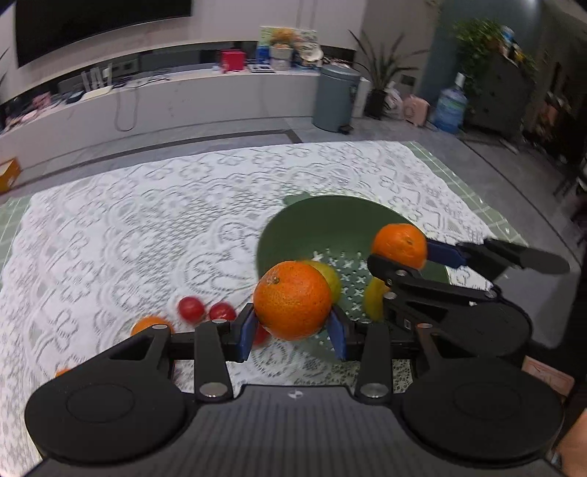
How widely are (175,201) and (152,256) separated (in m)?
0.112

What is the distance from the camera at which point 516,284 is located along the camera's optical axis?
0.121 m

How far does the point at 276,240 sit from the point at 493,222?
50.0 cm

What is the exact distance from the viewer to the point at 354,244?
35.3 centimetres

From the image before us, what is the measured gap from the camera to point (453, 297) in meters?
0.131

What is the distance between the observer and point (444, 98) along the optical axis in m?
1.931

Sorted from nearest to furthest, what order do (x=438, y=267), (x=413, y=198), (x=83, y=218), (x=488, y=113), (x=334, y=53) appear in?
1. (x=438, y=267)
2. (x=83, y=218)
3. (x=413, y=198)
4. (x=334, y=53)
5. (x=488, y=113)

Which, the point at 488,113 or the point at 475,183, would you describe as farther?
the point at 488,113

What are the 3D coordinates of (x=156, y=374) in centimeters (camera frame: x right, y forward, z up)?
(-3.7, 6.1, -3.5)

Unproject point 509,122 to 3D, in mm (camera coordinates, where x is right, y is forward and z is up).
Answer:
(2607, 2304, 1487)

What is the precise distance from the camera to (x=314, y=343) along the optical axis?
19.8 centimetres

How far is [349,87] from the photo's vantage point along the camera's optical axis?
1401 mm

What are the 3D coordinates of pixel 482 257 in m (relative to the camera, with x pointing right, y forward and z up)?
(0.137, 0.166, -0.009)

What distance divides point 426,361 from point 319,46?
80.02 inches

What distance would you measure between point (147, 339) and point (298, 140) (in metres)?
1.529

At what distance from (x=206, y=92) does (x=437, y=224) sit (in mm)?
1486

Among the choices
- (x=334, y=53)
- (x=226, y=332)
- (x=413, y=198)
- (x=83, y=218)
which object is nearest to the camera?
(x=226, y=332)

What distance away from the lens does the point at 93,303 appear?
0.870 feet

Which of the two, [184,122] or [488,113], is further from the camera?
[488,113]

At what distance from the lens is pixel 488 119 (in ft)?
7.089

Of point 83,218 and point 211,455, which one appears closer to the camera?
point 211,455

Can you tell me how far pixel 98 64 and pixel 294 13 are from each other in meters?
1.321

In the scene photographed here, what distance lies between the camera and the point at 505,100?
2028 mm
